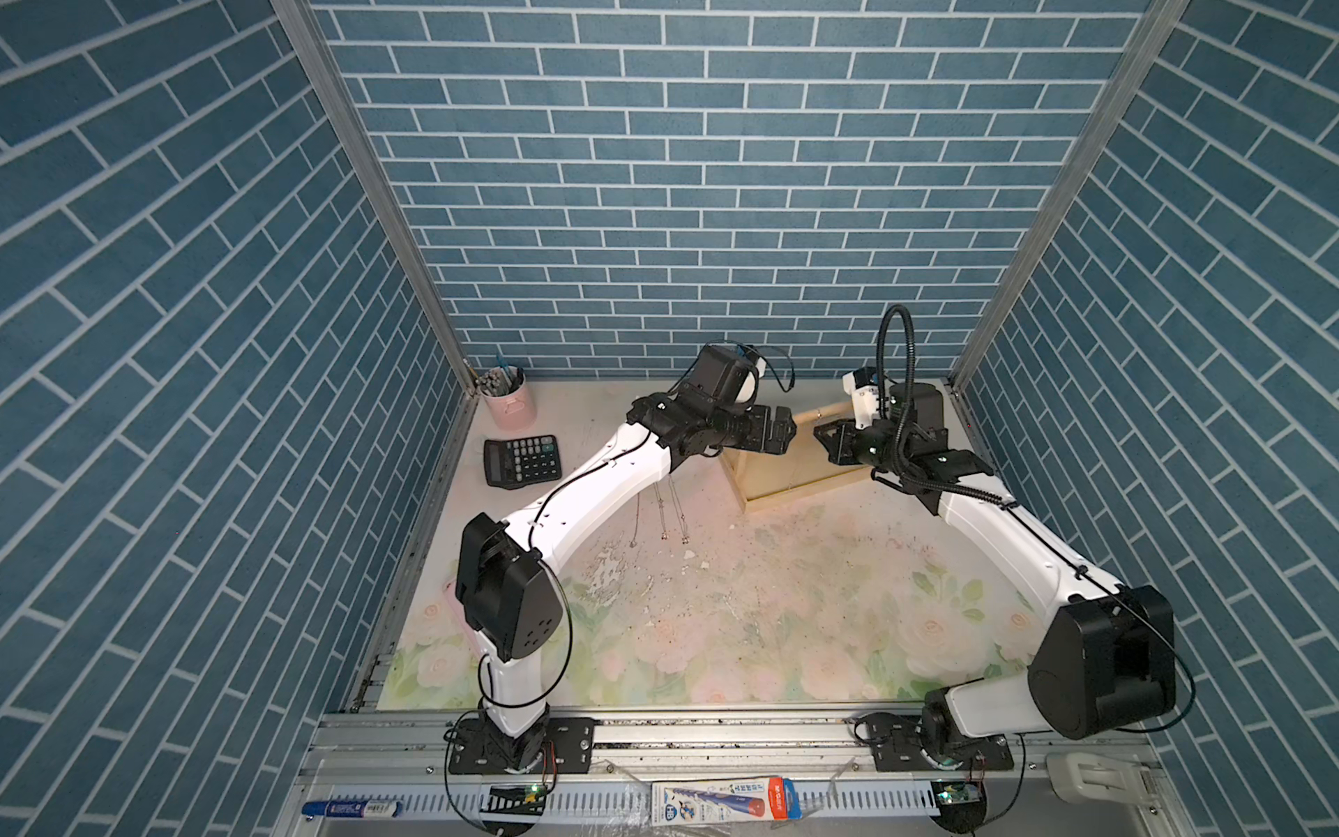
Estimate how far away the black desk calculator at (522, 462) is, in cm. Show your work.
Real size: about 15.0 cm
Edges: (485, 466), (560, 458)
Size in the image = sqrt((560 - 485)^2 + (466 - 458)^2) = 75 px
Focal length: about 510 px
Distance from the camera = focal length * real size / size in the image = 510 * 15.0 / 75 = 102.0 cm
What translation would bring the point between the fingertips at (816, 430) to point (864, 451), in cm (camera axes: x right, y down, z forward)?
4.2, 2.9, -11.5
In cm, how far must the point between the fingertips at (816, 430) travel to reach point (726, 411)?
24.2
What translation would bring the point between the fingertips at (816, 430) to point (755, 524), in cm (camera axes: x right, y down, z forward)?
-8.5, 18.2, 14.2
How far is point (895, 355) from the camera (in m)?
1.218
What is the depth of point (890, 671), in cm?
82.8
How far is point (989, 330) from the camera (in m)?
1.146
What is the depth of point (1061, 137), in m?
0.852
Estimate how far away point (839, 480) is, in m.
1.022
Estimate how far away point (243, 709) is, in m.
0.640
